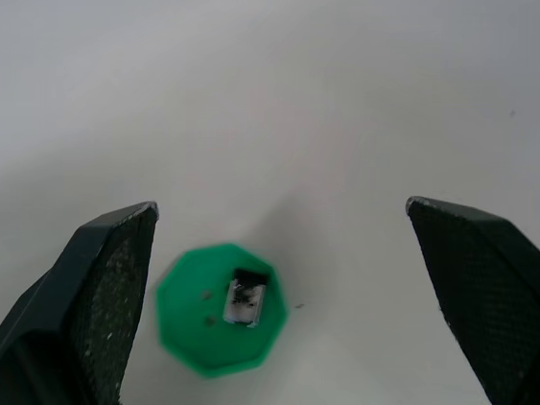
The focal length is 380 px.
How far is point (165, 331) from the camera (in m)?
0.132
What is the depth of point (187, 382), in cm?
12.2
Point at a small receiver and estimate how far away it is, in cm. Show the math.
Pixel: (245, 297)
Edge pixels: (239, 324), (250, 272)
Apparent size = sqrt((250 - 239)^2 + (324 - 272)^2) = 53 px
True size ≈ 2.0 cm
Depth = focal length * true size / apparent size = 380 * 2.0 / 53 = 14.3 cm
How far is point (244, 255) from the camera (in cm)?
15.2
